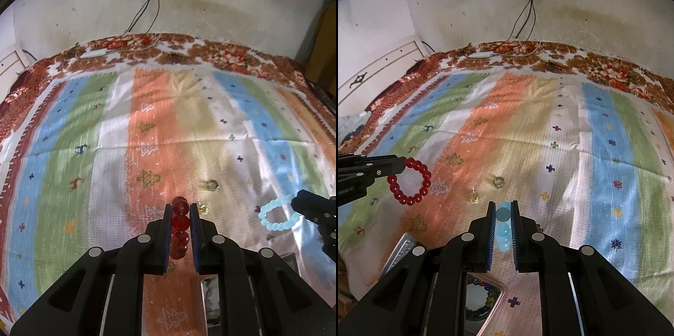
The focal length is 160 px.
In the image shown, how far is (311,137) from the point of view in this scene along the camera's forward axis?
1.324 ft

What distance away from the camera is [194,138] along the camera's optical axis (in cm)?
33.5

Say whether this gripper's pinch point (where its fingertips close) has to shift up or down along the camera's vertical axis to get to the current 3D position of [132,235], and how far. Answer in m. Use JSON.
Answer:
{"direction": "down", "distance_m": 0.064}

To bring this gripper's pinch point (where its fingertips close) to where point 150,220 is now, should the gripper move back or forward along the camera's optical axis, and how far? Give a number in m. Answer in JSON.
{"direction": "forward", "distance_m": 0.106}

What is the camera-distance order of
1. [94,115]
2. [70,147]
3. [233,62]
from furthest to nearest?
1. [233,62]
2. [94,115]
3. [70,147]

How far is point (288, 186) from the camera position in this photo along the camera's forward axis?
0.284 m

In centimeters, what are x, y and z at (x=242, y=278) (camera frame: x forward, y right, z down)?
(4.7, 2.9, 4.4)

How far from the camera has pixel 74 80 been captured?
19.18 inches

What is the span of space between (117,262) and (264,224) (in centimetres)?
26.5

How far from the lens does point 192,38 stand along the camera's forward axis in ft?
2.209

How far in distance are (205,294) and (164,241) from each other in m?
0.176

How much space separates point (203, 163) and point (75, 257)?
28.0cm

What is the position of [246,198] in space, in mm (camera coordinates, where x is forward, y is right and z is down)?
(266, 147, 57)

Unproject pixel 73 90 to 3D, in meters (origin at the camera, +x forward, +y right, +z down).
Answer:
(0.442, -0.342, -0.273)

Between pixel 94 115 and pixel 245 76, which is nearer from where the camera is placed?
pixel 94 115

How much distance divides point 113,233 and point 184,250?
0.142m

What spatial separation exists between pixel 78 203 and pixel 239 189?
0.967 feet

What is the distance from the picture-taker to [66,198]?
242 millimetres

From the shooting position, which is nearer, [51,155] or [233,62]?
[51,155]

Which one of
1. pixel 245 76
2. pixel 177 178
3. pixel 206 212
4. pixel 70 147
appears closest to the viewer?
pixel 206 212

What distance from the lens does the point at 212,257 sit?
0.220 feet

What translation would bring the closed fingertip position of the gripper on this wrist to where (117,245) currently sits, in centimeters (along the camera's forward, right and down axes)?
(7.6, -8.6, 7.7)

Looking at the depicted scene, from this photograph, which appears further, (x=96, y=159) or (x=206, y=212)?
(x=96, y=159)

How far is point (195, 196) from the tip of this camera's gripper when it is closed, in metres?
0.139

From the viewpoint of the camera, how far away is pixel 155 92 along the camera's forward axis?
43.4 cm

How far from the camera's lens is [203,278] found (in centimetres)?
18.5

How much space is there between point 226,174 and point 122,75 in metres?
0.482
